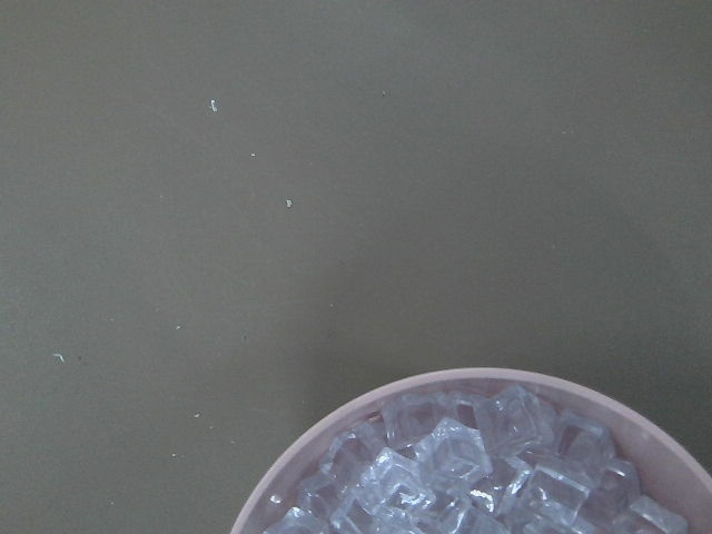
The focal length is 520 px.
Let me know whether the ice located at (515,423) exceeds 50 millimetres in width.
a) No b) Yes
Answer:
a
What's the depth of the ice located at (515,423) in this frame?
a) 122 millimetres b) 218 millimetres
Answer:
b
